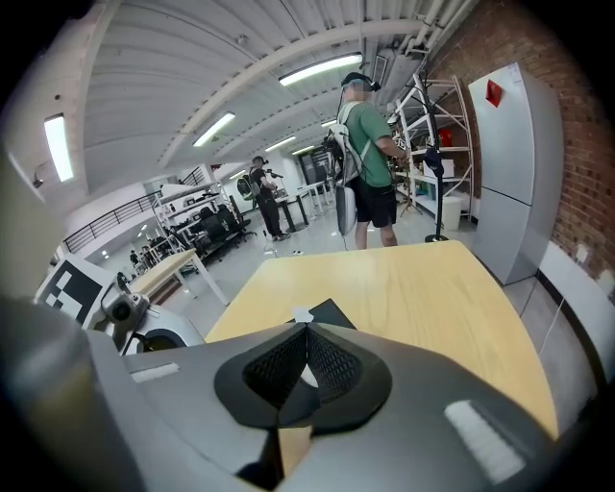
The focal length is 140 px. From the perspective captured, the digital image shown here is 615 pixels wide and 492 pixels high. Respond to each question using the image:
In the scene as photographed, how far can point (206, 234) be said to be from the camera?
301.8 centimetres

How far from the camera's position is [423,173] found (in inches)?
74.28

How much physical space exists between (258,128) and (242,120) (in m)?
0.739

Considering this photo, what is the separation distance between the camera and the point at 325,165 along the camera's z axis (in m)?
4.761

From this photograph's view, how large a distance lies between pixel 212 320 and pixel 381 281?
5.796ft

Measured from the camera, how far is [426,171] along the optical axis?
172.4 centimetres

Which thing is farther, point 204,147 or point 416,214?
point 204,147

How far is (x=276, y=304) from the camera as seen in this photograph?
1.014ft

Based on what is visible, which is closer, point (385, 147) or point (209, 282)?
point (385, 147)

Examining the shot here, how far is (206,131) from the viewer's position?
1.886 metres

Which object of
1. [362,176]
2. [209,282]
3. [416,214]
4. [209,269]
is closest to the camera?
[362,176]

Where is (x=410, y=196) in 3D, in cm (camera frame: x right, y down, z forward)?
(212.2, -109.0, 253.1)

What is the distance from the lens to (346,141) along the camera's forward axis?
81.0cm

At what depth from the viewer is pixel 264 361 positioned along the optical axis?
0.071m

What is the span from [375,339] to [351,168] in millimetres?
1040

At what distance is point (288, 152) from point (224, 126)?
284.0 centimetres

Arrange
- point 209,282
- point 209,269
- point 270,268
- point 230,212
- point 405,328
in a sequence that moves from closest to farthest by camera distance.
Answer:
point 405,328, point 270,268, point 209,282, point 209,269, point 230,212

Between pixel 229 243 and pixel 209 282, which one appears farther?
pixel 229 243

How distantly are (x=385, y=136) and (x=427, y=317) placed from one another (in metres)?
0.969

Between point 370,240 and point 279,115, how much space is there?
3752 mm

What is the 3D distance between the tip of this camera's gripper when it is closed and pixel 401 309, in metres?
0.200

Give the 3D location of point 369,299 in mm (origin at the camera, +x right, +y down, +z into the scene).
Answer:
(115, 93, 251)

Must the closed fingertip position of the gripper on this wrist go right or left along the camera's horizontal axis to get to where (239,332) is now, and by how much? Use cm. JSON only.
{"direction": "left", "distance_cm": 13.5}

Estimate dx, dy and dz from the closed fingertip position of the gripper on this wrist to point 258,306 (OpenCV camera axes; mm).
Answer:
(-109, 80, 211)

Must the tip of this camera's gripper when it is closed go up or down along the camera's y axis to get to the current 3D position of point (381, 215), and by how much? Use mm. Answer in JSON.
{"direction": "up", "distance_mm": 303}

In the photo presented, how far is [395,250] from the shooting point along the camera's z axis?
34.8cm

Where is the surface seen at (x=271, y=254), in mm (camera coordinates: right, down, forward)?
(-610, 82, 2398)
